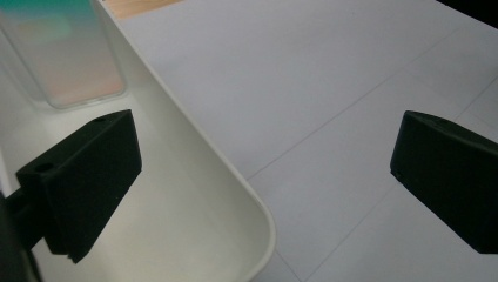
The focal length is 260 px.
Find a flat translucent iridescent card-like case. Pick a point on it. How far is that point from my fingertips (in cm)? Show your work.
Where the fingertips would meet: at (260, 130), depth ~ 10.8 cm
Flat translucent iridescent card-like case: at (65, 55), depth ~ 23.8 cm
Forward = object depth - fingertip depth = 23.8 - 10.8 = 13.0 cm
Right of the fingertips ~ -17.8 cm
Down from the fingertips ~ -7.6 cm
Distance = sqrt(forward**2 + right**2 + down**2) = sqrt(13.0**2 + (-17.8)**2 + (-7.6)**2) = 23.3 cm
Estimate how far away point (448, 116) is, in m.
0.31
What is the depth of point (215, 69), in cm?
31.8
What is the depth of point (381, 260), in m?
0.21
